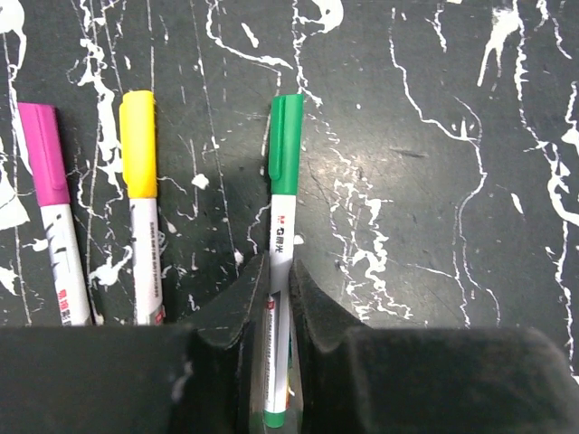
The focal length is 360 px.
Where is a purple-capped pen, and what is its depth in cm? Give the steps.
Pixel: (41, 158)
Edges: (42, 216), (69, 210)
Size in the image = √((69 - 42)² + (216 - 210)²) = 28 px
Actual size ≈ 1.0 cm
Depth = focal length · actual size / size in the image = 360 · 1.0 / 28 = 12.9 cm
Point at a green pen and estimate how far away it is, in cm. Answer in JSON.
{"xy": [281, 227], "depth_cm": 14.1}
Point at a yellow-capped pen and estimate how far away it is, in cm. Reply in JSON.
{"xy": [138, 149], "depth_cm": 13.8}
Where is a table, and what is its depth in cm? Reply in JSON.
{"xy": [407, 136], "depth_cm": 15.5}
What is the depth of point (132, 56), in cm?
14.5
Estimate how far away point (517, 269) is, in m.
0.163
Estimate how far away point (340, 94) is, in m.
0.152
